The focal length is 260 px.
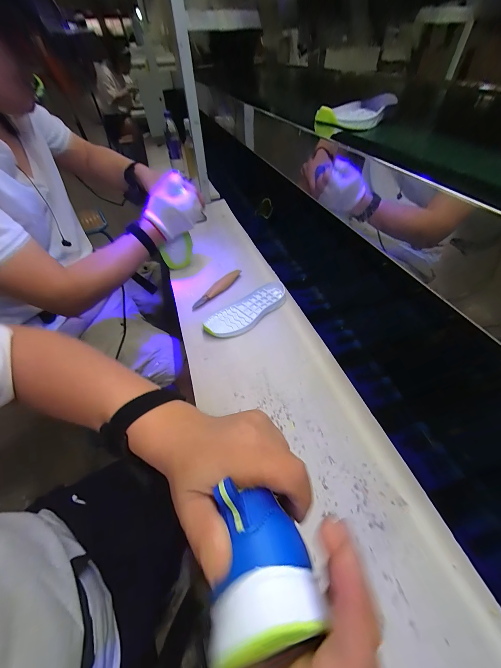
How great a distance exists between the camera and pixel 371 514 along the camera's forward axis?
328 mm

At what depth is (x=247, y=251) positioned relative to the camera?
78.6 centimetres

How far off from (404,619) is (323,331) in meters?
0.48

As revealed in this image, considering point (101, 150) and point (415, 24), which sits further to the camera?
point (415, 24)

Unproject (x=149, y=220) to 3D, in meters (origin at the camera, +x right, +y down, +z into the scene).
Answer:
(-0.217, -0.244, 0.561)

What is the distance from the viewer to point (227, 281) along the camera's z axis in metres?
0.64

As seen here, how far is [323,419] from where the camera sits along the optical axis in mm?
413

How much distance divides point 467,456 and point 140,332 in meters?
0.79

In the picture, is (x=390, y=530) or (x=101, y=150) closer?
(x=390, y=530)

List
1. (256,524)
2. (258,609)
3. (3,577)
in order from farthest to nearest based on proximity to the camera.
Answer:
(3,577), (256,524), (258,609)

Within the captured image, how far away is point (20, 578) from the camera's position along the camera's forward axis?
0.22 m

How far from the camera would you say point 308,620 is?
0.418 feet

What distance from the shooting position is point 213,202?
3.238 feet

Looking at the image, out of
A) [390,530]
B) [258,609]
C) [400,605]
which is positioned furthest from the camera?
[390,530]

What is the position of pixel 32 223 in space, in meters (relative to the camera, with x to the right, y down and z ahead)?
(-0.440, -0.223, 0.527)

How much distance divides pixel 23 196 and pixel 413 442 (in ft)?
2.83

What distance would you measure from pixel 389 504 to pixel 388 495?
0.036 ft

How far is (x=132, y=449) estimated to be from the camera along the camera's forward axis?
0.23m

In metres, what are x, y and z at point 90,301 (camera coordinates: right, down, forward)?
(-0.359, -0.074, 0.587)

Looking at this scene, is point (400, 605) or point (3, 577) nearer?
point (3, 577)

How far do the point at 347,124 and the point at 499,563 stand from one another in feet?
2.24

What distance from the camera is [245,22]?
26.46 inches
